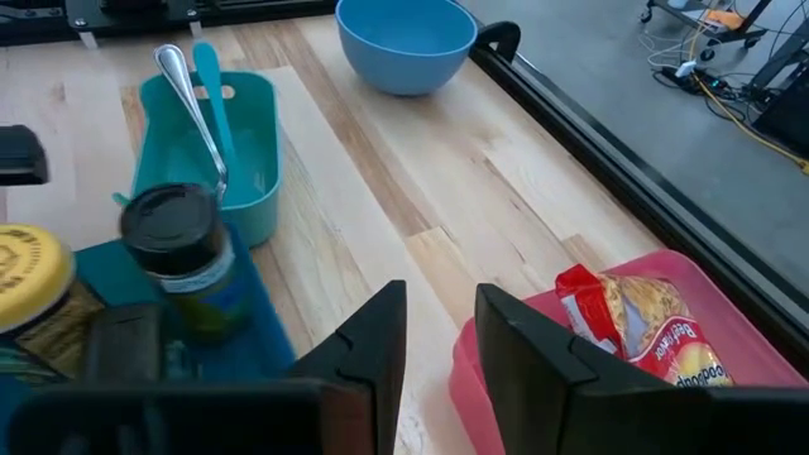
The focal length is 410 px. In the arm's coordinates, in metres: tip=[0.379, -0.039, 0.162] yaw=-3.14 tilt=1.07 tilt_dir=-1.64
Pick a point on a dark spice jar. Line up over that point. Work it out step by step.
Dark spice jar: pixel (175, 235)
Where the gripper would land: (384, 450)
Error right in the image ~ -0.107 m
Error up in the image ~ 0.060 m
Image right, in the arm's axes = (cos(yaw), sin(yaw)) = (cos(-3.14), sin(-3.14)) = (-1.000, -0.002)
Image up, in the arm's axes = (-sin(yaw), cos(yaw)) = (0.002, -1.000)
Move = error right * image right + error up * image up = -0.107 * (-1.000, -0.002) + 0.060 * (0.002, -1.000) = (0.107, -0.060) m
New position = tip + move = (0.379, -0.039) + (0.107, -0.060) = (0.486, -0.099) m
Distance to move = sqrt(0.107**2 + (-0.060)**2) = 0.123 m
Lined up before the move (within 0.02 m)? 0.123 >= 0.02, so no
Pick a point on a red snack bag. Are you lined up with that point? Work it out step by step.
Red snack bag: pixel (627, 310)
Where the gripper would land: (384, 450)
Error right in the image ~ 0.120 m
Error up in the image ~ 0.052 m
Image right, in the arm's axes = (cos(yaw), sin(yaw)) = (cos(-3.14), sin(-3.14)) = (-1.000, -0.002)
Image up, in the arm's axes = (-sin(yaw), cos(yaw)) = (0.002, -1.000)
Move = error right * image right + error up * image up = 0.120 * (-1.000, -0.002) + 0.052 * (0.002, -1.000) = (-0.120, -0.052) m
New position = tip + move = (0.379, -0.039) + (-0.120, -0.052) = (0.259, -0.091) m
Distance to move = sqrt((-0.120)**2 + (-0.052)**2) = 0.131 m
Lined up (within 0.02 m)? 0.131 >= 0.02, so no
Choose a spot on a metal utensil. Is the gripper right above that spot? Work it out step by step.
Metal utensil: pixel (170, 58)
Where the gripper would land: (384, 450)
Error right in the image ~ -0.195 m
Error up in the image ~ 0.268 m
Image right, in the arm's axes = (cos(yaw), sin(yaw)) = (cos(-3.14), sin(-3.14)) = (-1.000, -0.002)
Image up, in the arm's axes = (-sin(yaw), cos(yaw)) = (0.002, -1.000)
Move = error right * image right + error up * image up = -0.195 * (-1.000, -0.002) + 0.268 * (0.002, -1.000) = (0.196, -0.268) m
New position = tip + move = (0.379, -0.039) + (0.196, -0.268) = (0.575, -0.307) m
Distance to move = sqrt(0.196**2 + (-0.268)**2) = 0.332 m
Lined up (within 0.02 m)? 0.332 >= 0.02, so no
